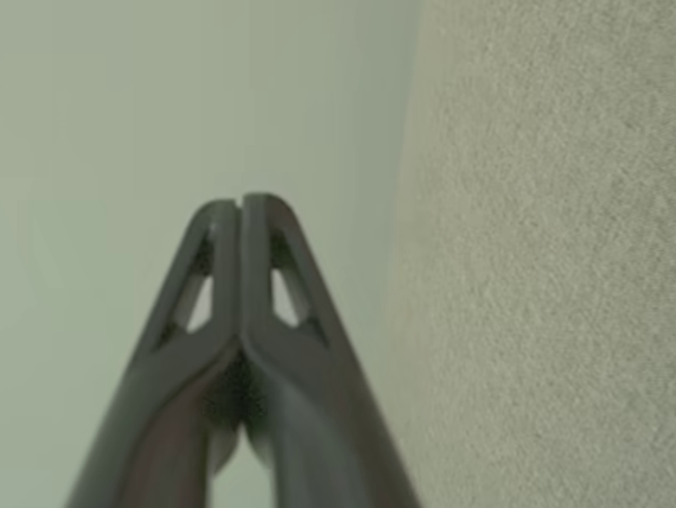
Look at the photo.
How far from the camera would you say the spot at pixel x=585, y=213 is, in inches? The camera is 10 inches from the spot at pixel x=585, y=213.
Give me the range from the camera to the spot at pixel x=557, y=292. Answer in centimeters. Somewhere near 28 centimeters.
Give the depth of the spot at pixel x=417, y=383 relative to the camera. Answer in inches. 18 inches from the camera.
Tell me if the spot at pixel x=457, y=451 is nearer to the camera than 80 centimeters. Yes.
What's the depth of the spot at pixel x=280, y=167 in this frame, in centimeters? Approximately 83 centimeters.
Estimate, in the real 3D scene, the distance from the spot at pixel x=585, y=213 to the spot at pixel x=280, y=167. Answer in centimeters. roughly 60 centimeters
